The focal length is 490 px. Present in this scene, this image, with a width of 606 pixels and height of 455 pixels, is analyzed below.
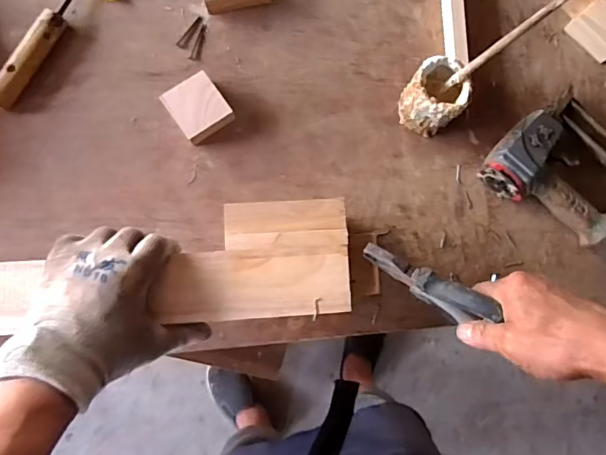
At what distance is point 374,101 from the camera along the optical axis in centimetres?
60.0

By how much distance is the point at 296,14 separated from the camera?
59.8 cm

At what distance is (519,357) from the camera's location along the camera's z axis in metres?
0.364

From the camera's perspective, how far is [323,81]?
23.55 inches

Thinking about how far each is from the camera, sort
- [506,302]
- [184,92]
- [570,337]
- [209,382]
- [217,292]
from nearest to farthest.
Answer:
[570,337]
[506,302]
[217,292]
[184,92]
[209,382]

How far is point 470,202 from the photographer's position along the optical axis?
0.595 metres

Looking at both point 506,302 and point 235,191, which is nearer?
point 506,302

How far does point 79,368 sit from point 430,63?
438mm

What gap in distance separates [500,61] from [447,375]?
92.0 cm

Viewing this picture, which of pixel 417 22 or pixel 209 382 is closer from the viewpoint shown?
pixel 417 22

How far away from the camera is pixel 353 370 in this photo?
115.2cm

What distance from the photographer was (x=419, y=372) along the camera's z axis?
128.0 cm

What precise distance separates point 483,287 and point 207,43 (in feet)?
1.397

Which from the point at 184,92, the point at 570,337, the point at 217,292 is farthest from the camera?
the point at 184,92

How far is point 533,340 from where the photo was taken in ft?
1.179

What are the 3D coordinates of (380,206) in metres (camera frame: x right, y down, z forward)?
(0.096, -0.027, 0.588)

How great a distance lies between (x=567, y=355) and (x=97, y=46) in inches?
23.22

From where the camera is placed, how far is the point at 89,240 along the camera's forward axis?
461 mm

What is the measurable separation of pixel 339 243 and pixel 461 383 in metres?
0.977

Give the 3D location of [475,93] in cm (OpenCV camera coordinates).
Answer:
(22.1, -17.2, 59.5)

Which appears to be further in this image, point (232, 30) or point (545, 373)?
point (232, 30)

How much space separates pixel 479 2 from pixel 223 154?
1.234 ft

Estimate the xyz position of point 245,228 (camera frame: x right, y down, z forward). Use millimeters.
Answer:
(-52, 0, 472)
